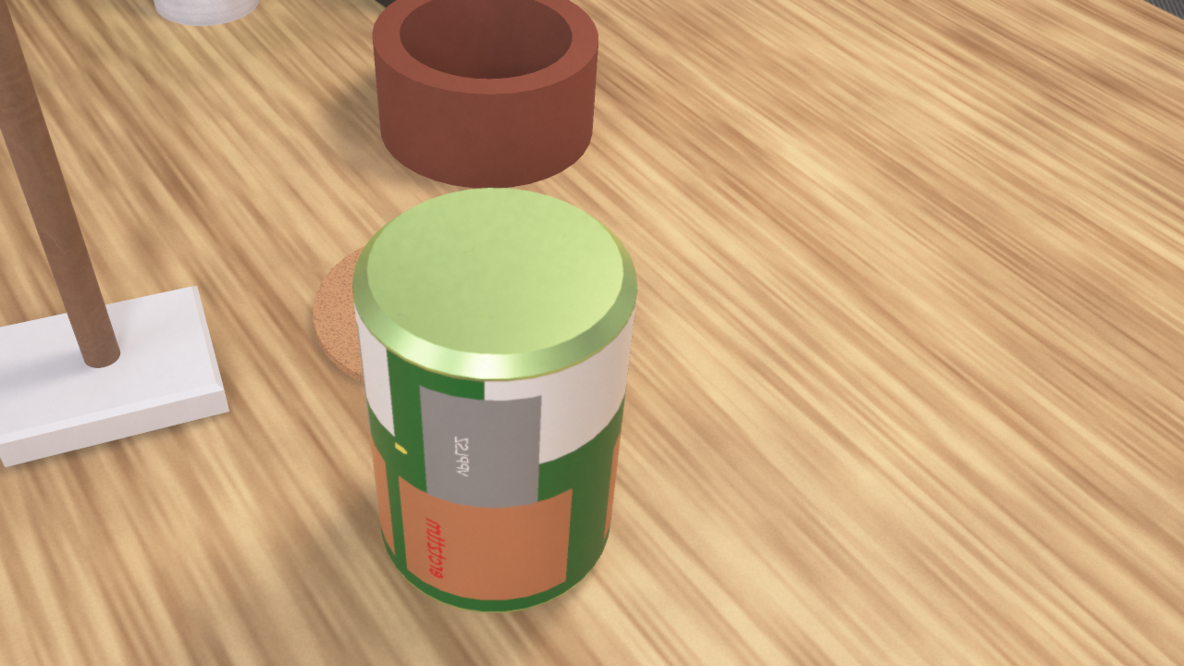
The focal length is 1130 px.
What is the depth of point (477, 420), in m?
0.28
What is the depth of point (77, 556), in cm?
35.0
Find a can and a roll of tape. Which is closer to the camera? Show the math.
Can: at (495, 392), depth ≈ 27.3 cm
Roll of tape: at (486, 112), depth ≈ 47.0 cm
Comparison: 27.3 < 47.0
Answer: can
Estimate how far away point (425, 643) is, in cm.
33.6
